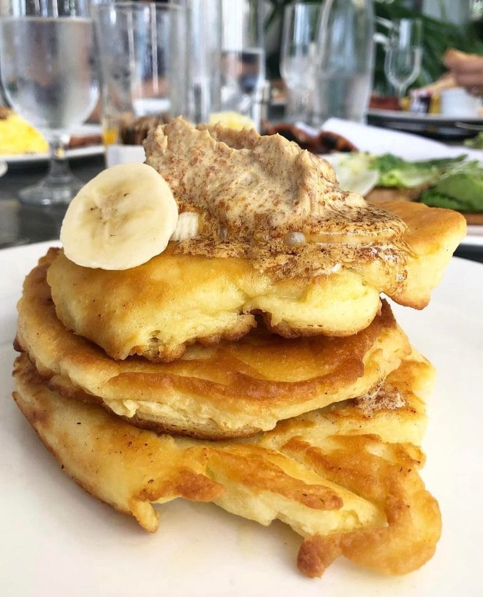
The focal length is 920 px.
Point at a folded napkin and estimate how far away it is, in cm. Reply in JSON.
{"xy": [395, 142], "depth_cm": 62.7}
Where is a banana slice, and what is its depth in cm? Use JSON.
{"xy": [119, 219], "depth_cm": 27.2}
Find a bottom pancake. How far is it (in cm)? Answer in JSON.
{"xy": [265, 471], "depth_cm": 24.6}
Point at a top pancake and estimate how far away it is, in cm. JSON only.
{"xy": [245, 290], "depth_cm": 26.0}
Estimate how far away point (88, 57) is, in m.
0.489
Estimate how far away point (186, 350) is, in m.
0.267
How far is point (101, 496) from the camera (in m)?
0.250
